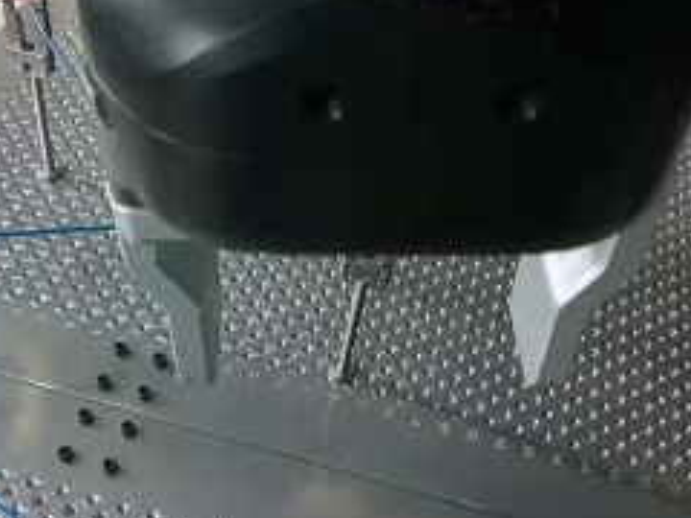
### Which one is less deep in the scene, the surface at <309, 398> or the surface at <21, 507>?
surface at <21, 507>

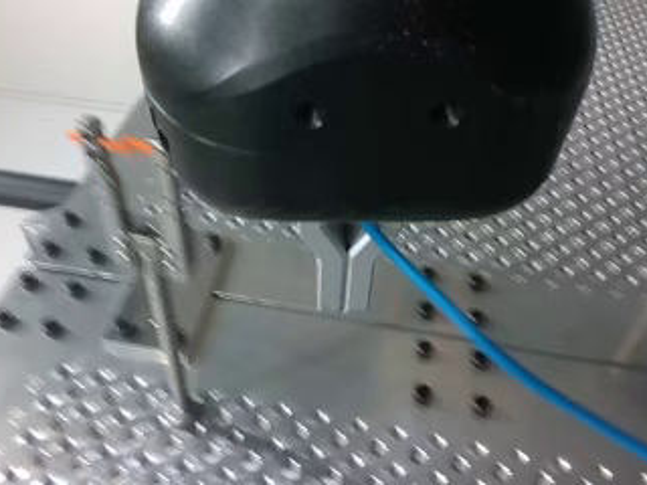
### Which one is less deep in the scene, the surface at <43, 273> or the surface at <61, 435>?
surface at <61, 435>

